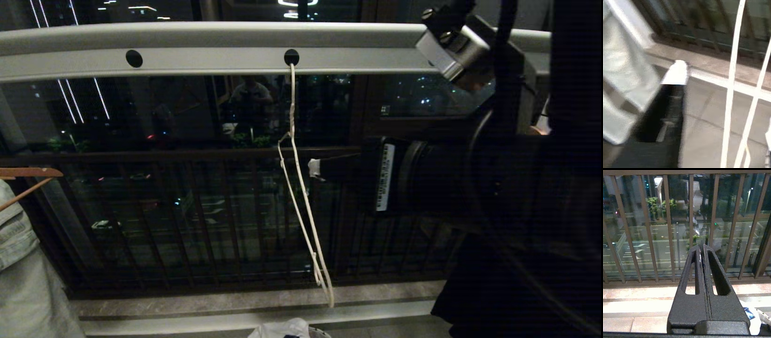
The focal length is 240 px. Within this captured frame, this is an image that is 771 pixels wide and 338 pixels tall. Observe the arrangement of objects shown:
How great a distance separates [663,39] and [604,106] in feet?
2.42

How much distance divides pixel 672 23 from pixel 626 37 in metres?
0.49

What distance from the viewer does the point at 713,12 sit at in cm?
111.2

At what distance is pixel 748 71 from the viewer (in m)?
1.29

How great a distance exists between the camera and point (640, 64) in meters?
1.08

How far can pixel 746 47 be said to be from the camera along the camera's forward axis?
47.82 inches

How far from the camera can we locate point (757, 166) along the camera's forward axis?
128.8 centimetres

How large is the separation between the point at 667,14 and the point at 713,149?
0.82 meters

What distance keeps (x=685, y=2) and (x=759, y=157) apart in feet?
2.97

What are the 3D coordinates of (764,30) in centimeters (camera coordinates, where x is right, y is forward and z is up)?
(34.1, 101.8, 23.5)

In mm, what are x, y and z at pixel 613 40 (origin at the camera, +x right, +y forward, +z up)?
(-263, 930, 160)

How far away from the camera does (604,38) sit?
0.91 metres

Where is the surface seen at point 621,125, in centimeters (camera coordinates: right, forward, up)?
(-27.1, 108.8, -17.3)

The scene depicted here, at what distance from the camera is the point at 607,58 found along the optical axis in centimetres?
94.7

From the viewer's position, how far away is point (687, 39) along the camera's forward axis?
4.871 ft

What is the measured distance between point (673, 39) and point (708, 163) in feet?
2.62

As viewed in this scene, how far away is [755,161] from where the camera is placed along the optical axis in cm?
130.0

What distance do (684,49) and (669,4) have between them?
1.179 feet
